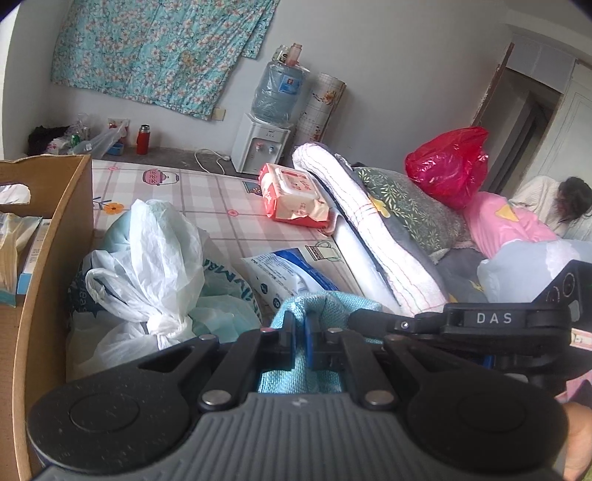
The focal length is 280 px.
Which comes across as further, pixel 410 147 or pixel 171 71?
pixel 410 147

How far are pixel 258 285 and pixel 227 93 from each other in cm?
166.8

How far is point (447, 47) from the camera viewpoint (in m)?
1.629

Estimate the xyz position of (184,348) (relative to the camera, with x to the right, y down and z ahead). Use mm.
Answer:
(-39, 33, 85)

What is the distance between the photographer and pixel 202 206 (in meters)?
0.474

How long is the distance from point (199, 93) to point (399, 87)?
1.510 m

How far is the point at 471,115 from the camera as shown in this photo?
219.1 cm

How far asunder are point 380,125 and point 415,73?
0.570m

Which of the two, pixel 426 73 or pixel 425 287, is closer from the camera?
pixel 425 287

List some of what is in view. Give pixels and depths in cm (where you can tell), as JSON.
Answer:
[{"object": "light blue towel", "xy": [333, 305], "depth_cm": 15.5}, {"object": "red bag", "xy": [448, 167], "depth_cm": 68.5}, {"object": "red wipes pack", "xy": [292, 196], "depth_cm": 50.3}, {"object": "checked sheet", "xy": [207, 192], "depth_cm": 51.5}, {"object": "cardboard box", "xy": [48, 237]}, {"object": "blue-white packet", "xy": [289, 274], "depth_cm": 34.9}]

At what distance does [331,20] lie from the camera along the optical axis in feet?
4.470

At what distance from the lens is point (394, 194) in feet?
1.961

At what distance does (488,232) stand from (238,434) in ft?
2.839

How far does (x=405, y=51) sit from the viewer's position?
1623mm

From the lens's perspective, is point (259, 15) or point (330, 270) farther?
point (259, 15)

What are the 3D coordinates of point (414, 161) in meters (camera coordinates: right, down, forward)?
(0.344, -0.274, 0.748)

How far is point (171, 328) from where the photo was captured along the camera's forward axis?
0.176 meters

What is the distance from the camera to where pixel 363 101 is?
1.844 metres
